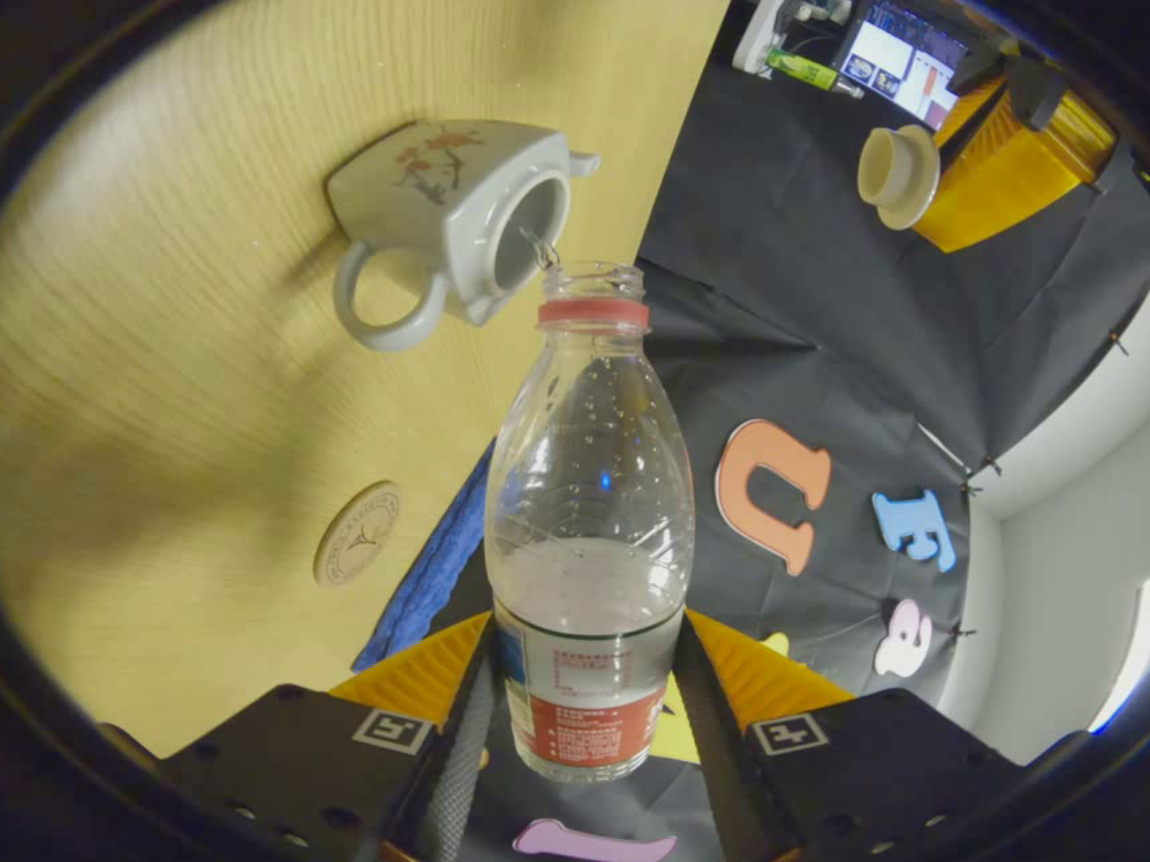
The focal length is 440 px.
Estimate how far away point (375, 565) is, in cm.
33.4
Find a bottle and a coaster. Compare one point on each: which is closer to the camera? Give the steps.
Bottle: pixel (589, 524), depth ≈ 10.3 cm
Coaster: pixel (356, 535), depth ≈ 28.3 cm
Compare the depths: 10.3 < 28.3
Closer to the camera: bottle
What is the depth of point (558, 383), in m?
0.109
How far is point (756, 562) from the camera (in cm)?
76.3
